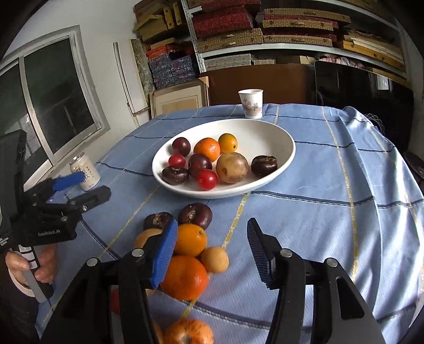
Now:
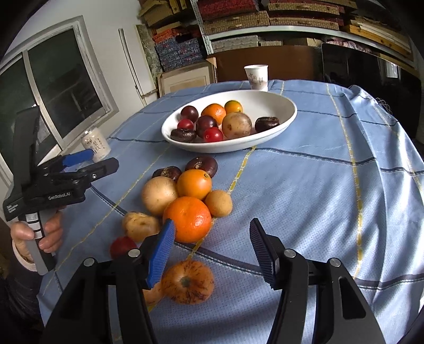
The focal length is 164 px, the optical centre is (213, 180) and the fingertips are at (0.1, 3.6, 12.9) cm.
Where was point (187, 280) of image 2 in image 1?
[188, 338]
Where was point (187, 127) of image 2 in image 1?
[178, 163]
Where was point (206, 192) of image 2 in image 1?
[201, 249]
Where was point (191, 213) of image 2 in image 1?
[187, 275]
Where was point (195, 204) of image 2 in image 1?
[191, 264]
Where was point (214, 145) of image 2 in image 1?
[208, 193]
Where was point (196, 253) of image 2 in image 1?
[194, 307]
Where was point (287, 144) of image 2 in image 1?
[284, 185]
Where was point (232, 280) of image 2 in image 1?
[230, 332]
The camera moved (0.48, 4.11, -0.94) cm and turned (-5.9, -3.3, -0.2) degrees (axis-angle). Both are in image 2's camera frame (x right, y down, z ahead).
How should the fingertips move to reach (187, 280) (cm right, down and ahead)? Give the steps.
Match in image 1: (188, 338)
Lens distortion: too large to triangulate
Estimated depth: about 10.4 cm
Right of the camera: about -1.9 cm
Down from the camera: about 7.4 cm
From the fingertips = (right, down, depth) - fingertips = (-1.9, 7.4, 10.4) - (0.1, 3.6, 12.9) = (-2.0, 3.8, -2.5) cm
If I closed now, would that point be between the fingertips? no
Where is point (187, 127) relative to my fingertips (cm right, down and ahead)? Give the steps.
Match in image 1: (178, 163)
Lens distortion: too large to triangulate
Estimated depth: about 28.4 cm
Right of the camera: about -4.7 cm
Down from the camera: about -9.7 cm
From the fingertips = (right, down, depth) - fingertips = (-4.7, -9.7, 28.4) - (0.1, 3.6, 12.9) = (-4.8, -13.3, 15.5) cm
If I closed now, would that point be between the fingertips? no
